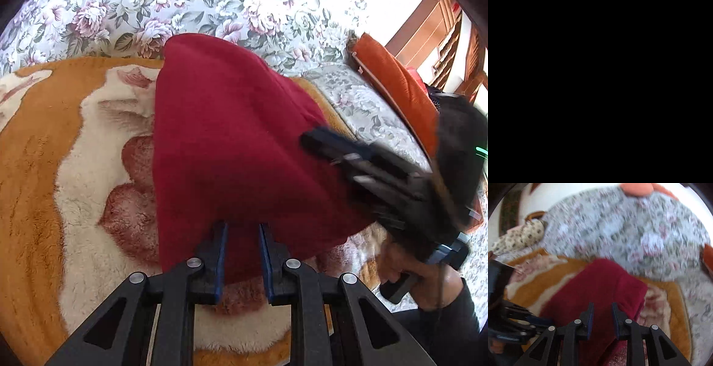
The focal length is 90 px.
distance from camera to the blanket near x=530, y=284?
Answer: Around 27.2 centimetres.
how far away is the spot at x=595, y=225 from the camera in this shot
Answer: The depth is 42.4 centimetres.
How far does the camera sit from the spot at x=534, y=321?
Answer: Looks like 10.2 centimetres.
